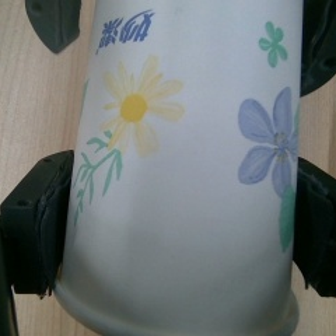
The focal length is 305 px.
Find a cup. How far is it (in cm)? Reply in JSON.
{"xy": [178, 174], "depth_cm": 5.5}
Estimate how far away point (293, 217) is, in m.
0.063
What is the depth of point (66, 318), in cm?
13.8
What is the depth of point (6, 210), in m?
0.061
